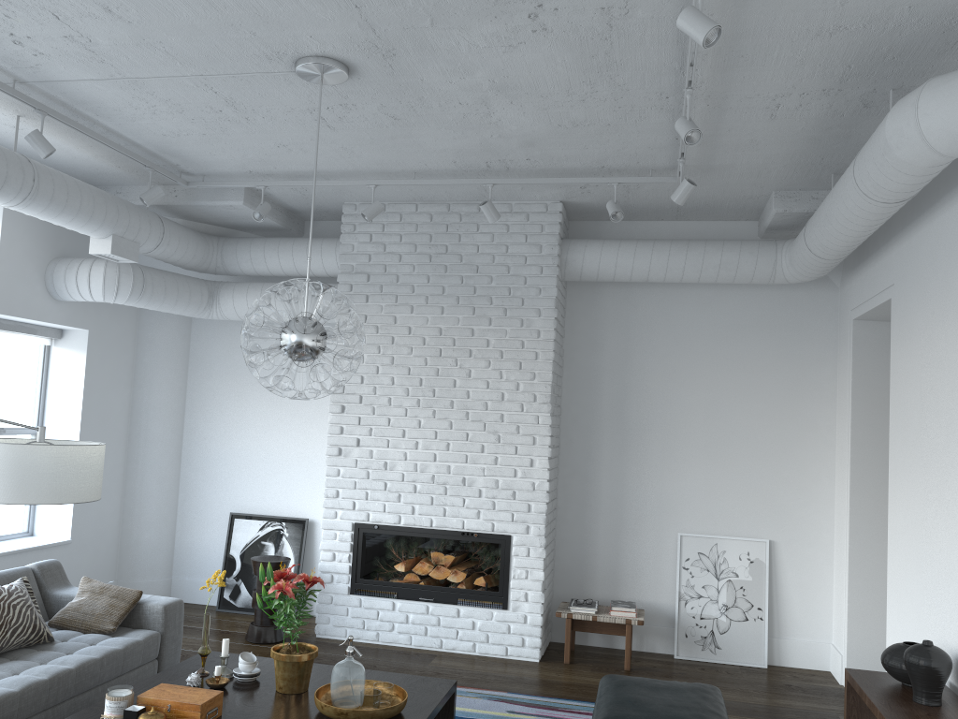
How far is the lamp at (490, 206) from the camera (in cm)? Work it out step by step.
Endpoints: (489, 186), (497, 221)
Real size ≈ 23.2 cm
Size in the image = sqrt((497 - 489)^2 + (221 - 186)^2) = 36 px
Focal length ≈ 830 px
Distance = focal length * real size / size in the image = 830 * 23.2 / 36 = 534.9 cm
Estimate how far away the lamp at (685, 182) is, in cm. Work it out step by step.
Endpoints: (684, 152), (674, 202)
Real size ≈ 28.6 cm
Size in the image = sqrt((684 - 674)^2 + (202 - 152)^2) = 51 px
Distance = focal length * real size / size in the image = 830 * 28.6 / 51 = 465.5 cm
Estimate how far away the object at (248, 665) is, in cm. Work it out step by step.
Endpoints: (246, 651), (246, 682)
Real size ≈ 14.0 cm
Size in the image = 682 - 651 = 31 px
Distance = focal length * real size / size in the image = 830 * 14.0 / 31 = 374.8 cm
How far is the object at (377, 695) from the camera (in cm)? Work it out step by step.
Endpoints: (363, 697), (398, 697)
Real size ≈ 14.2 cm
Size in the image = 398 - 363 = 35 px
Distance = focal length * real size / size in the image = 830 * 14.2 / 35 = 336.7 cm
